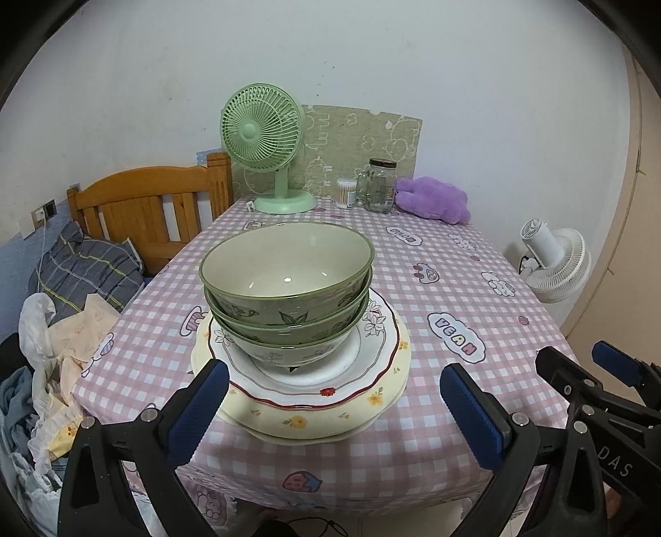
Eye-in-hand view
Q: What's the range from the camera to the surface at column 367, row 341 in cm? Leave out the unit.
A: 24.1
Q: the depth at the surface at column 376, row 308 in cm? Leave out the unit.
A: 26.0
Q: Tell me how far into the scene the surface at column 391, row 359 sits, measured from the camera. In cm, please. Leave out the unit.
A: 20.7
